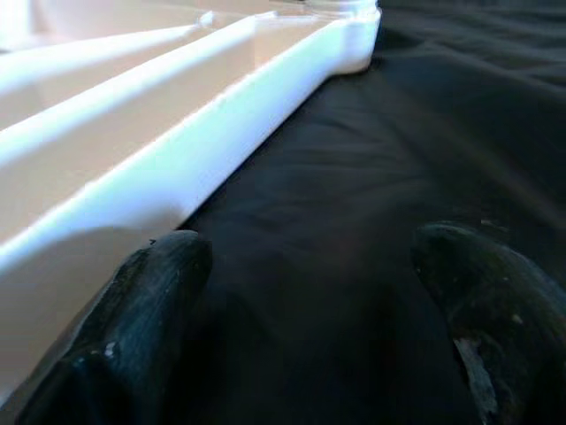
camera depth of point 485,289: 6.8cm
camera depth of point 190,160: 12.6cm
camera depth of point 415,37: 30.2cm
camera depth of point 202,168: 13.4cm
